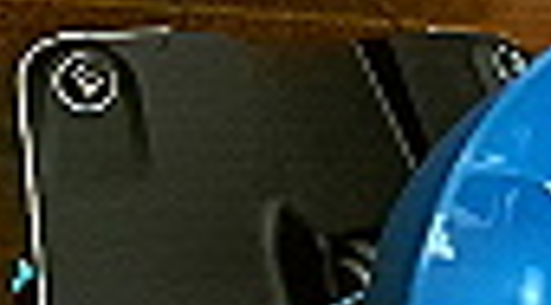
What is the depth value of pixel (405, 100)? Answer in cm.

67.2 centimetres

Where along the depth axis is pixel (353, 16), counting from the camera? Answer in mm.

1040 millimetres

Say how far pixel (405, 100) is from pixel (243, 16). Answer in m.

0.372 metres

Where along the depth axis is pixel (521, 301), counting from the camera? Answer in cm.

19.3 centimetres

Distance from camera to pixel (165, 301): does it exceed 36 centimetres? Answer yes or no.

Yes

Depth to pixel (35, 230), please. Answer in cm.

45.6 centimetres

